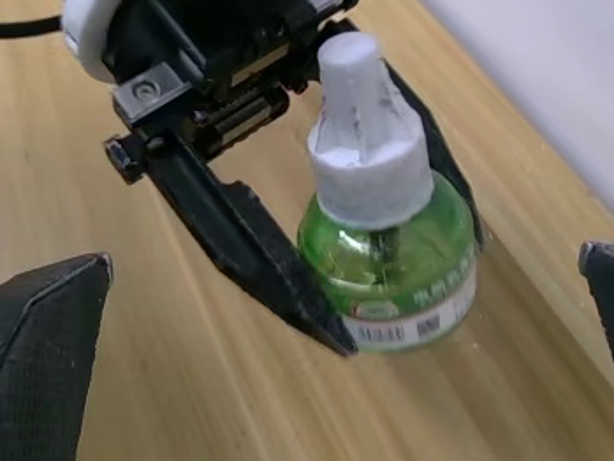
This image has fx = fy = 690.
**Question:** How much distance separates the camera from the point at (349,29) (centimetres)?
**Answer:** 18.3

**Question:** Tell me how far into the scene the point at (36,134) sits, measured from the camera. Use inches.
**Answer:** 14.5

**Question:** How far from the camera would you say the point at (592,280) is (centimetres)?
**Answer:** 10.3

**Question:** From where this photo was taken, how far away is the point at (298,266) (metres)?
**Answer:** 0.170

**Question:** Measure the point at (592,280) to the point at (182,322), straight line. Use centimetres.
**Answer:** 22.1

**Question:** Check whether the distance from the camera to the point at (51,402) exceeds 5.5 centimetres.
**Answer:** yes

